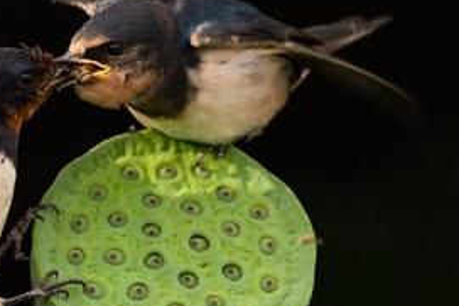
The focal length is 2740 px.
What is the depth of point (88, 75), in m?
0.742
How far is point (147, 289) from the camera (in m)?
0.713
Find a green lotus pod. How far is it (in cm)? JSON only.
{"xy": [171, 273], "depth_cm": 71.6}
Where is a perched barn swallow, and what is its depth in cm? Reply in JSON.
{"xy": [210, 61], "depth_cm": 76.2}
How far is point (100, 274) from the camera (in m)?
0.714
